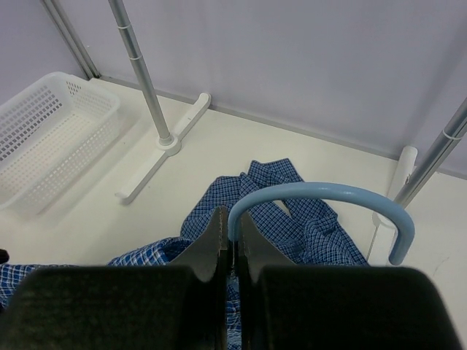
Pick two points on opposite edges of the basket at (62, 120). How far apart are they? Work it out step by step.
Physical span ≈ 25.1 cm
Edge pixels: (7, 101), (79, 174)
Span in the image = √((79 - 7)² + (174 - 101)²) = 103 px
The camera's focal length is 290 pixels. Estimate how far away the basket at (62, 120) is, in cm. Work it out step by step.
Depth = focal length · physical span / span in the image = 290 · 25.1 / 103 = 70.7 cm
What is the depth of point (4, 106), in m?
0.667
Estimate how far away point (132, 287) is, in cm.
3.2
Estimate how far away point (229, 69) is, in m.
0.672
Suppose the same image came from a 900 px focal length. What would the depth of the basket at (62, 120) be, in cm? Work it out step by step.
Depth = focal length · physical span / span in the image = 900 · 25.1 / 103 = 219.3 cm
